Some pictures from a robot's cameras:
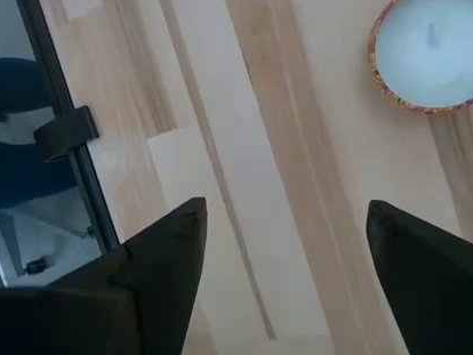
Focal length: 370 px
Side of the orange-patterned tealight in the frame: right.
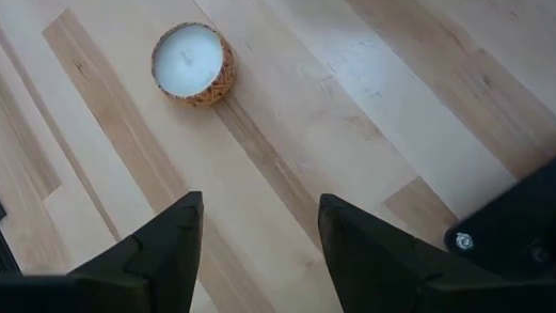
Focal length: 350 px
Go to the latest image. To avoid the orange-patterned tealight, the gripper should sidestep right.
